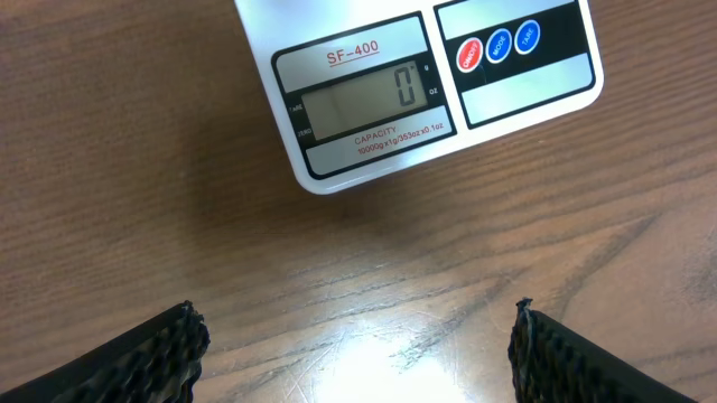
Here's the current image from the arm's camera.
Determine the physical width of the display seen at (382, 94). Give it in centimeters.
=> approx. 2.0 cm
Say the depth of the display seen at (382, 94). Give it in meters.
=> approx. 0.156 m
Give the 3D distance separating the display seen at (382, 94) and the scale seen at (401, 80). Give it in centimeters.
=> approx. 1.1 cm
